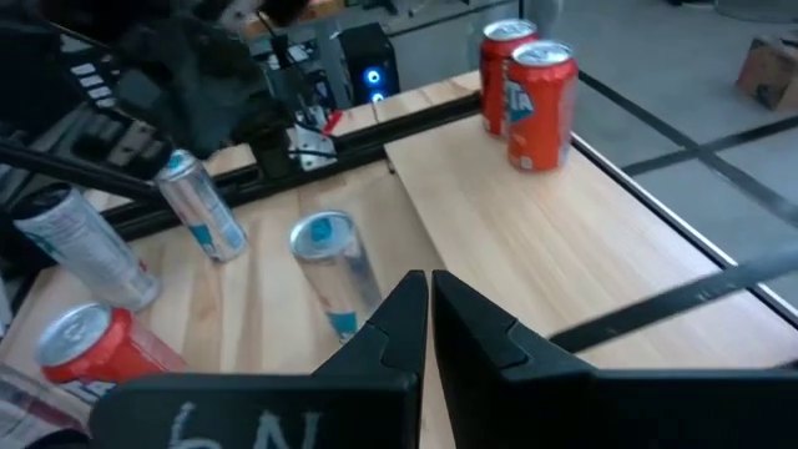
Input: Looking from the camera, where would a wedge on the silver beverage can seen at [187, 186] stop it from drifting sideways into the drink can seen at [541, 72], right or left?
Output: Right.
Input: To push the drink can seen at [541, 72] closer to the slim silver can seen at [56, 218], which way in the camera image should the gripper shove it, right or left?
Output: Left.
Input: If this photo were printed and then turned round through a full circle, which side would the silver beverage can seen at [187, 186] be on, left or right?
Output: Left.
